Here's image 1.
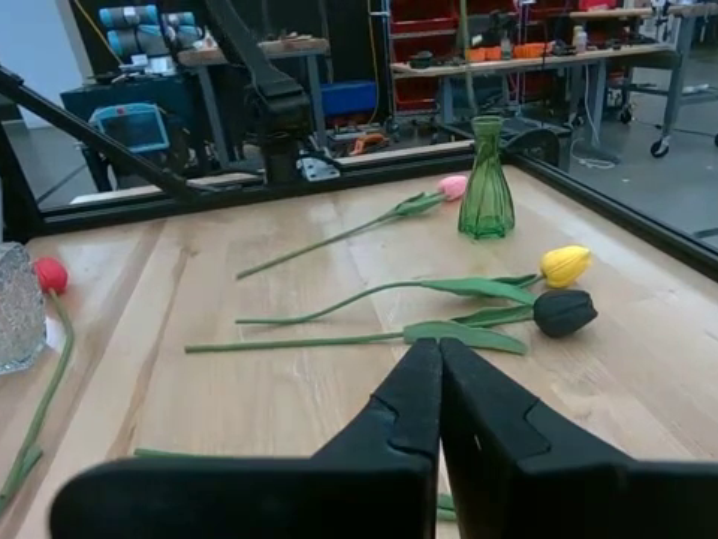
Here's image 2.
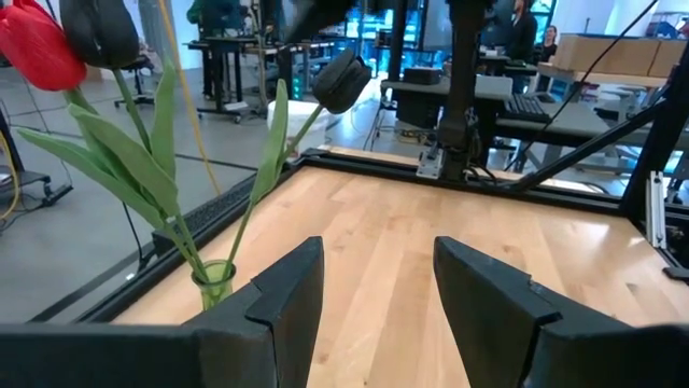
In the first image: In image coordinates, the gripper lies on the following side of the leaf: left.
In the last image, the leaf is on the left.
